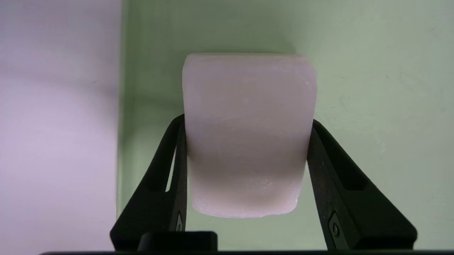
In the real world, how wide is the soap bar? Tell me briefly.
The soap bar is roughly 6.1 cm across.
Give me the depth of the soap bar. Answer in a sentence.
From the look of it, the soap bar is 10.3 cm from the camera.
